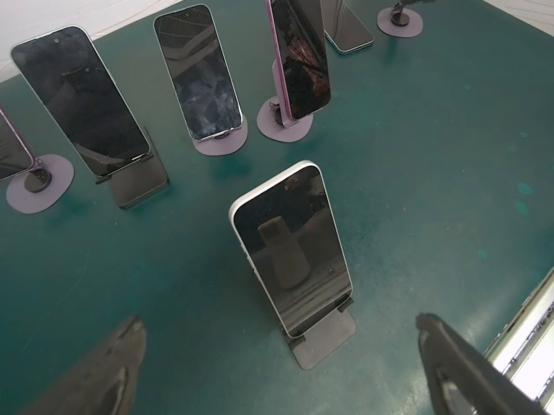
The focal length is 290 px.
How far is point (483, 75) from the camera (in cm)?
47.4
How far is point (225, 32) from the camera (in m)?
0.549
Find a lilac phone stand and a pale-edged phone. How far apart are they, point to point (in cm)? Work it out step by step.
Lilac phone stand: at (38, 186), depth: about 39.3 cm
Pale-edged phone: at (283, 224), depth: about 20.8 cm
Gap across the image: about 32.8 cm
Depth gap = 39.3 - 20.8 = 18.5 cm
Total distance = sqrt(gap across the image^2 + depth gap^2) = sqrt(32.8^2 + 18.5^2) = 37.7 cm
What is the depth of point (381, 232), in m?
0.355
